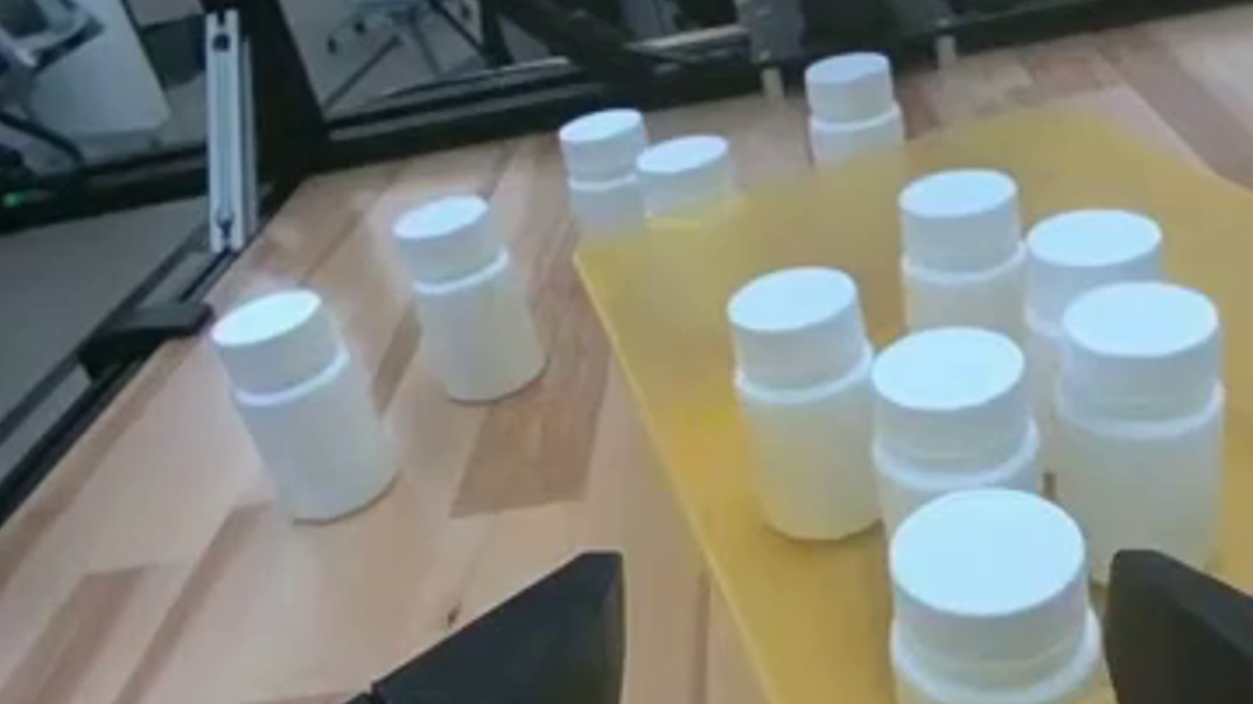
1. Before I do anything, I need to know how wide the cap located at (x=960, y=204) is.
About 3.3 cm
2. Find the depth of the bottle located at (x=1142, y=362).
About 25.5 cm
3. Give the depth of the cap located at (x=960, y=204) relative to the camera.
About 33.5 cm
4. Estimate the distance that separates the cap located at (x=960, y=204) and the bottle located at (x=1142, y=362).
About 9.7 cm
